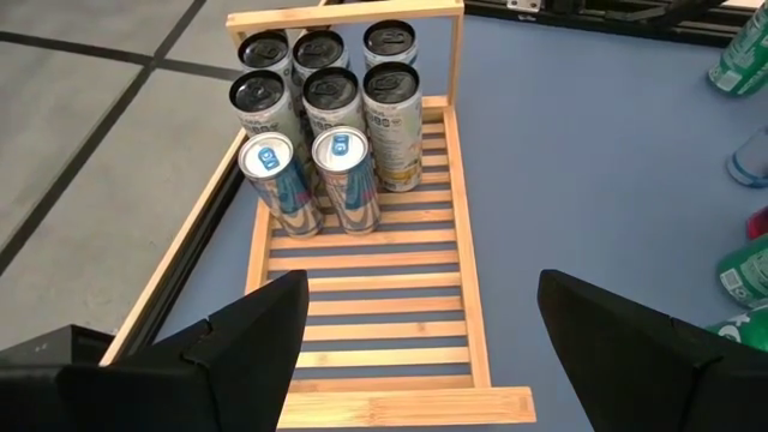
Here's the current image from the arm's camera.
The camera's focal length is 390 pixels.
Q: The silver dark-topped can at pixel (331, 89) is the destination. Which way should the green Sprite can at pixel (742, 268) be pushed: left or right?
A: left
Q: On the screen, to get to the green Sprite can at pixel (742, 268), which vertical direction does the silver dark-topped can at pixel (331, 89) need to take?
A: down
Q: Would advancing the gripper 57 cm along its pointing direction leave the fingertips short of the point level with the green Sprite can at pixel (742, 268)?
A: no
